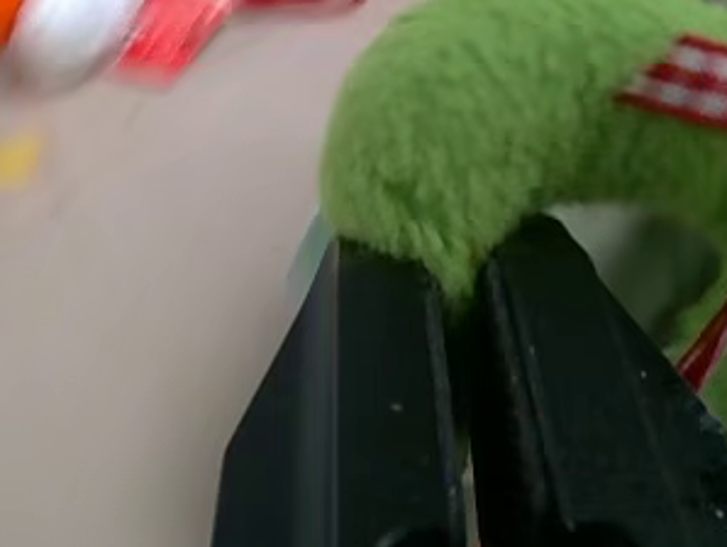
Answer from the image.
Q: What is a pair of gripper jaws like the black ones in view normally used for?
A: They are used for grasping and holding objects.
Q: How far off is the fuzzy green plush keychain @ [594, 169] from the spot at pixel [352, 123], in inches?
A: 0.9 inches
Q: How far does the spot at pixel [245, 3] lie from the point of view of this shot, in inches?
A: 18.6 inches
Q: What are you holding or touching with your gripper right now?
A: A fuzzy green plush item
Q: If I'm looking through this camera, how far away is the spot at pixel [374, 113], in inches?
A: 3.2 inches
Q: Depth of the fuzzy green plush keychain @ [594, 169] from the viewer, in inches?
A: 3.4 inches
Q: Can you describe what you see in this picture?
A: Two black gripper jaws are at a fuzzy green item with red-and-white checkered fabric, above a pale surface with blurry red, white, orange and yellow things at the upper left.
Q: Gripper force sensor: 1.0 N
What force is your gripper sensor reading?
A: 1.0 N
